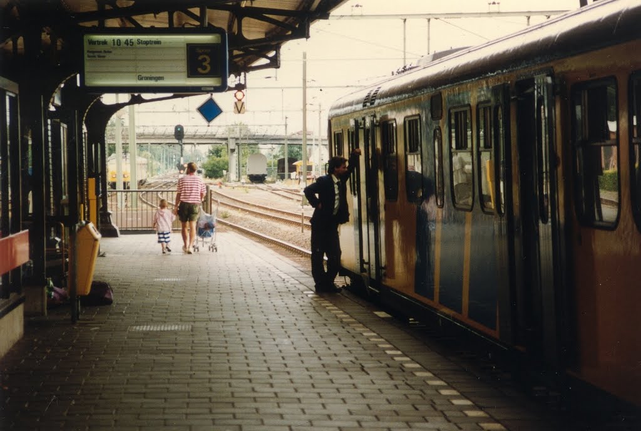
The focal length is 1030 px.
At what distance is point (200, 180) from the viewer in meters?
19.4

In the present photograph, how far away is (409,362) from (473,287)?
32.0 inches

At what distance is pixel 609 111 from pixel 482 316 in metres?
2.54

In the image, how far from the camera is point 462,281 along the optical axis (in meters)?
8.24

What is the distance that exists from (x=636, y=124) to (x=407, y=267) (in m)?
4.96

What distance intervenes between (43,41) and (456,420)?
1169 centimetres

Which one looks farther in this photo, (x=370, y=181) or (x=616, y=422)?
(x=370, y=181)

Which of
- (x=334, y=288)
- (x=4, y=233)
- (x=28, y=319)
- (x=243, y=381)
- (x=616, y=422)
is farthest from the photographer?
(x=334, y=288)

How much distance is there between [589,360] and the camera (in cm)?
591

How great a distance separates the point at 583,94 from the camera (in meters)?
5.95

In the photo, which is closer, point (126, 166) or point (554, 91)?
point (554, 91)

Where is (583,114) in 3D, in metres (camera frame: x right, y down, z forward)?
(1.51, -0.58, 5.95)

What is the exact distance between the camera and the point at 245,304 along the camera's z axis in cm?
1195

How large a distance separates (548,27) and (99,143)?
15.1m

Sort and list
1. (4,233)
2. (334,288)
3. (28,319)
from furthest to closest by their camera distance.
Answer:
(334,288), (28,319), (4,233)

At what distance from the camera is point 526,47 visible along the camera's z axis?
6879 millimetres

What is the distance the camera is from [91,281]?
11.3m

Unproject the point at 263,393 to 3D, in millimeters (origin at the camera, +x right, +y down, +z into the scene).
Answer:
(-385, 1209, 7008)

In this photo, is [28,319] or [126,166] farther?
[126,166]

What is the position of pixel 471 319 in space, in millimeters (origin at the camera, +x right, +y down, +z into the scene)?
(1176, 811, 8031)

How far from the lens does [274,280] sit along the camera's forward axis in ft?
48.4

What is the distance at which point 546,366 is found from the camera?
262 inches

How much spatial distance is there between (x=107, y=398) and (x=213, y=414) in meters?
0.91
